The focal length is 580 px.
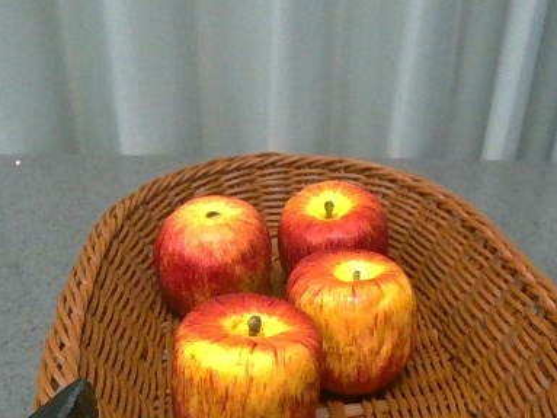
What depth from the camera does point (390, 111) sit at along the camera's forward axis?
0.65m

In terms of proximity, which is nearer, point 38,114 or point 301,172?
point 301,172

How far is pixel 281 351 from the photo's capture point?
232mm

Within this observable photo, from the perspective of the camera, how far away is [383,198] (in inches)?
16.53

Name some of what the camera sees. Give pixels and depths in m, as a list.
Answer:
- basket (511,342): 0.283 m

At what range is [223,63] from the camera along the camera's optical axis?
25.99 inches

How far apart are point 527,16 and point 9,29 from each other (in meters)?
0.53

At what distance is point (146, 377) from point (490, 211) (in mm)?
364

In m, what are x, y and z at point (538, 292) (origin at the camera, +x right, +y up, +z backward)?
(0.128, -0.041, -0.283)

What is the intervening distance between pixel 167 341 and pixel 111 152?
0.40m

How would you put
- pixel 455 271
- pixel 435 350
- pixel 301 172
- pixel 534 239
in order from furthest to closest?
pixel 534 239 → pixel 301 172 → pixel 455 271 → pixel 435 350

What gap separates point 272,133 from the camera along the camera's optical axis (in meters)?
0.64

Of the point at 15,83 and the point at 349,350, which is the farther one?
the point at 15,83

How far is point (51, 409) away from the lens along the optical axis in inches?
3.33

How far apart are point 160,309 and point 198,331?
0.395ft

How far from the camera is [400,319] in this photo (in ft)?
0.90

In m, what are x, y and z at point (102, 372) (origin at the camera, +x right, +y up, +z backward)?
(-0.080, -0.074, -0.257)

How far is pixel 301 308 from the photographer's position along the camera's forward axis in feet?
0.91
